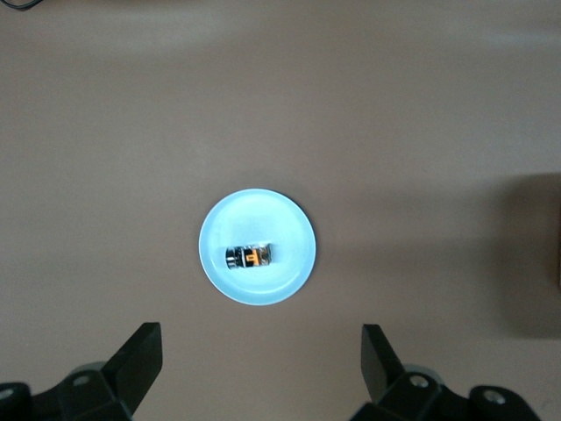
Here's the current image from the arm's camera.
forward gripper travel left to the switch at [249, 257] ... 35 cm
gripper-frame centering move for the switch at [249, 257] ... left 4 cm, down 3 cm
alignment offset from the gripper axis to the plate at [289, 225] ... right 2 cm, up 1 cm
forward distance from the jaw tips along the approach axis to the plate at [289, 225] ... 38 cm
